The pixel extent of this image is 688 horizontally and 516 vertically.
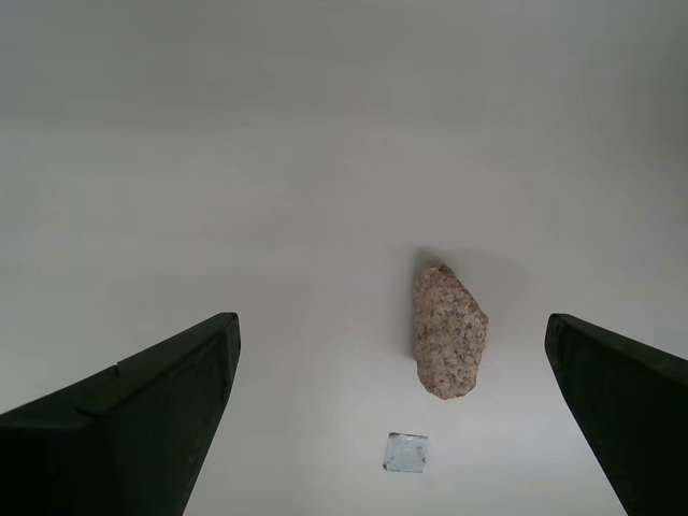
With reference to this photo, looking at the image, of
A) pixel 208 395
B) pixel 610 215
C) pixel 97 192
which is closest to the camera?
pixel 208 395

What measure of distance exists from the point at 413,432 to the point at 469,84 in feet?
0.651

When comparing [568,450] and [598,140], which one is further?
[568,450]

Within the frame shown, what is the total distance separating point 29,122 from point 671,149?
0.340 metres

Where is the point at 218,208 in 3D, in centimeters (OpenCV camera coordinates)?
(-6.9, -2.7, 22.1)

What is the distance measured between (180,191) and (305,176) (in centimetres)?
6.5

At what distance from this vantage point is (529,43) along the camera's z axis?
222 mm

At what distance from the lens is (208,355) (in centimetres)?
8.7

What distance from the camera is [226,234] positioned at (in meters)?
0.223

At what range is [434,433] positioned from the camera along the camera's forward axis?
0.825 ft

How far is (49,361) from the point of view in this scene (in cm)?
22.4

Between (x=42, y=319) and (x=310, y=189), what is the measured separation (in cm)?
15.6

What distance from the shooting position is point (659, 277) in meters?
0.249

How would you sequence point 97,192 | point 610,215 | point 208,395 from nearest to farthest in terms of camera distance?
point 208,395
point 97,192
point 610,215

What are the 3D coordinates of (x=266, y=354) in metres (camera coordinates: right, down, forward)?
(-0.048, 0.052, 0.235)

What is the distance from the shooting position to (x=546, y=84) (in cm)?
22.6

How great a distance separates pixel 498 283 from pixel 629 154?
0.337 ft

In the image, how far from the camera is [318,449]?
246 mm

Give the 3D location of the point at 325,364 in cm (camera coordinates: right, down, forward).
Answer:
(-1.5, 5.9, 23.9)

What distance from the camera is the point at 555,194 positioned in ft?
0.773

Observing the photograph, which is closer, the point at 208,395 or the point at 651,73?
the point at 208,395

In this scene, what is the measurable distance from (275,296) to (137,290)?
0.238 ft

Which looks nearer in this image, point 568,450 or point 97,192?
point 97,192
